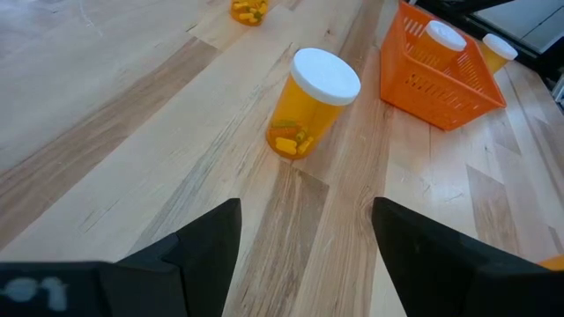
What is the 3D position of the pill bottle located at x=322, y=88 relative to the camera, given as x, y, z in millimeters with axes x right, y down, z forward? (21, -41, 161)
